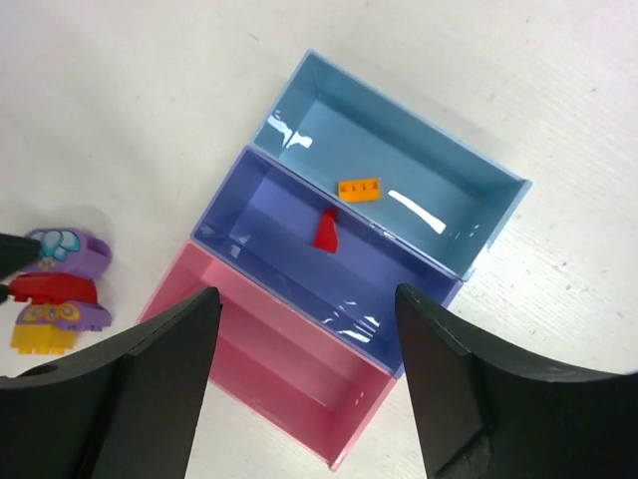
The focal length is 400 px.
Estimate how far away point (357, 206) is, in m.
0.32
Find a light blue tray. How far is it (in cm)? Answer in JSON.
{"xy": [329, 120], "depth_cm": 32.2}
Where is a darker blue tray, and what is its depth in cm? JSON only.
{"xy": [269, 200], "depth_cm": 32.7}
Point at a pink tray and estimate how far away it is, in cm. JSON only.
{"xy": [259, 349], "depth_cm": 32.9}
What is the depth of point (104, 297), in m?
0.35
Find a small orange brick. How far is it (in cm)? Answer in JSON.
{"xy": [359, 188], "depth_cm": 30.9}
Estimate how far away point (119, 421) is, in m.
0.07
